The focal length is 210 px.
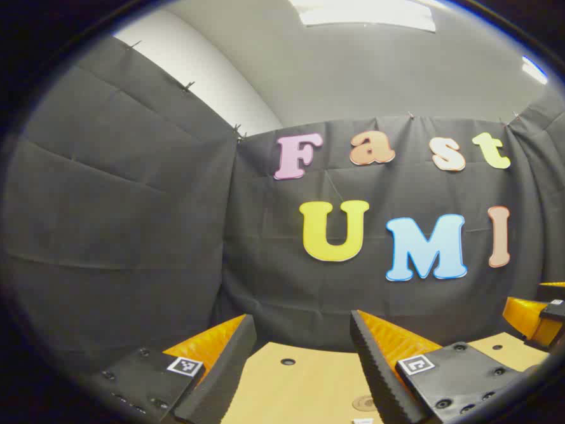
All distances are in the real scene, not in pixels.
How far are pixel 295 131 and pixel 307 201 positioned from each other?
1.944 ft

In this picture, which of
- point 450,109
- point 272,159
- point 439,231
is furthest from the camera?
point 450,109

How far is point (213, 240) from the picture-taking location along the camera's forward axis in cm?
111.5

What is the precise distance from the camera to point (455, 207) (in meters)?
0.655

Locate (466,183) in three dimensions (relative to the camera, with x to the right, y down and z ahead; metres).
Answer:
(0.842, -0.168, 0.643)

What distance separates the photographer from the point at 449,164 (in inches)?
28.32

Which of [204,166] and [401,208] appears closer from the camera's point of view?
[401,208]

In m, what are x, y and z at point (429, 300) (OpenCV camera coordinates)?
(0.592, 0.411, 0.593)

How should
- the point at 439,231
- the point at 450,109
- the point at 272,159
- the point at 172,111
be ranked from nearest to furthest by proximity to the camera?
the point at 439,231 < the point at 172,111 < the point at 272,159 < the point at 450,109

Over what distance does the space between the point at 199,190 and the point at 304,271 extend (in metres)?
0.751

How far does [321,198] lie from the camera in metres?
1.031

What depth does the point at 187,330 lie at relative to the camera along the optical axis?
2.521 feet

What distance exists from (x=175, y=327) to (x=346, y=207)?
1.063 metres

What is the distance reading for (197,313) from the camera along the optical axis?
867mm

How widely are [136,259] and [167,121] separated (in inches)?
31.30

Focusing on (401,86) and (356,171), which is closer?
(356,171)

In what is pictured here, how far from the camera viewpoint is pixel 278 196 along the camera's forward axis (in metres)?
1.151

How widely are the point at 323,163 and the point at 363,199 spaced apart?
35.2 centimetres

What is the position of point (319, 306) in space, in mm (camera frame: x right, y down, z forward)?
(163, 491, 824)

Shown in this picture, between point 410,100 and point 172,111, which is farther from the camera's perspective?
point 410,100

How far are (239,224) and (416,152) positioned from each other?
1.096m

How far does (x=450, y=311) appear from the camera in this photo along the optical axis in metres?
0.510

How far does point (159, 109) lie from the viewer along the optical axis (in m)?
0.804
